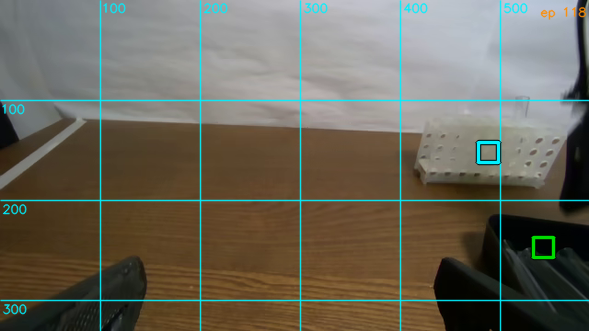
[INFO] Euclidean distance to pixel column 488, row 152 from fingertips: 45cm.
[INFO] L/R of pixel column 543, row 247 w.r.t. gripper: Right.
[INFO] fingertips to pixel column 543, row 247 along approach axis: 19cm.
